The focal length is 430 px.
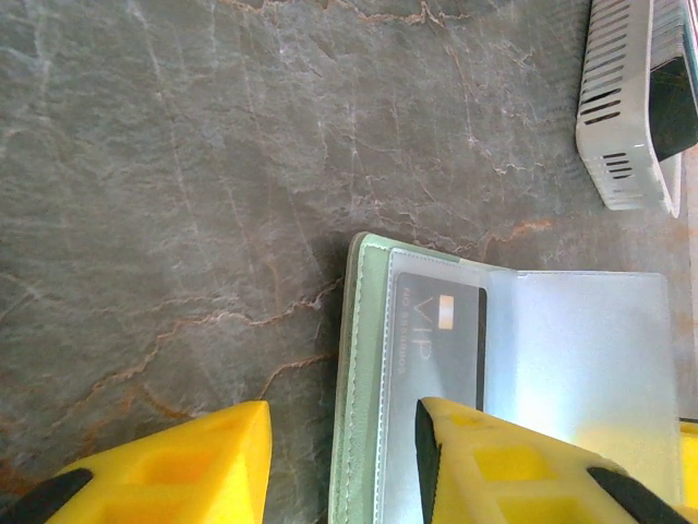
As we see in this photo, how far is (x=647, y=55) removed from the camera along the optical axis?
0.825 feet

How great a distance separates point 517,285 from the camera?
0.17 metres

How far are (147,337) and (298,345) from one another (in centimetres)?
3.8

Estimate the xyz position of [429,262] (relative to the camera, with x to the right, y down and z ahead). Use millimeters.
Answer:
(27, 0, 135)

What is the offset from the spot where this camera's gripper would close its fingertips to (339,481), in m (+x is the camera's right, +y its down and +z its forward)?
(-0.002, 0.022, 0.016)

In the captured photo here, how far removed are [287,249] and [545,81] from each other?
0.21 metres

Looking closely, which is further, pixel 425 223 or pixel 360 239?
pixel 425 223

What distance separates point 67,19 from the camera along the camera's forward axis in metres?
0.08

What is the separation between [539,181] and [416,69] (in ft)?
0.37

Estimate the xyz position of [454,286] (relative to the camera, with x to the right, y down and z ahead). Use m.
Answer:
(0.037, 0.008, 0.144)

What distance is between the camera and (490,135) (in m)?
0.19

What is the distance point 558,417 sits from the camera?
15.4 centimetres

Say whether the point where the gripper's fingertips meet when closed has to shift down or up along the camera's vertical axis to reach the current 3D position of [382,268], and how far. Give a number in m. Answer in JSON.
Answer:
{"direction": "up", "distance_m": 0.033}

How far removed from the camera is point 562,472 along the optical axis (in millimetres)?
61

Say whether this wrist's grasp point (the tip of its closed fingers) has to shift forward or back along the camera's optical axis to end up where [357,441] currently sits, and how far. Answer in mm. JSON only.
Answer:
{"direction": "forward", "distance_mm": 18}

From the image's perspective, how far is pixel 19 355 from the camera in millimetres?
70

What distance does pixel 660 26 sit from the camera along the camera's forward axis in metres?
0.26

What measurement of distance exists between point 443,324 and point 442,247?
33 millimetres

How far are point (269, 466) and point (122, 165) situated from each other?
6.5cm

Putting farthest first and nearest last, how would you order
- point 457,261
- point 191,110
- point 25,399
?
point 457,261 > point 191,110 > point 25,399

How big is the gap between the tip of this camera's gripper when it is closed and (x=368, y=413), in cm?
2.1

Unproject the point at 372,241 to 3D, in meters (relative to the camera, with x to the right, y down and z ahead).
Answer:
(0.008, -0.006, 0.116)

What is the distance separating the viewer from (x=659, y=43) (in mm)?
258

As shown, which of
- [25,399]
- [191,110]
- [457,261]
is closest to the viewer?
[25,399]

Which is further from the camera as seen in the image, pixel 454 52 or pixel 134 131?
pixel 454 52

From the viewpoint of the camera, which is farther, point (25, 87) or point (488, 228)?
point (488, 228)

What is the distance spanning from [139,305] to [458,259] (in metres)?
0.11
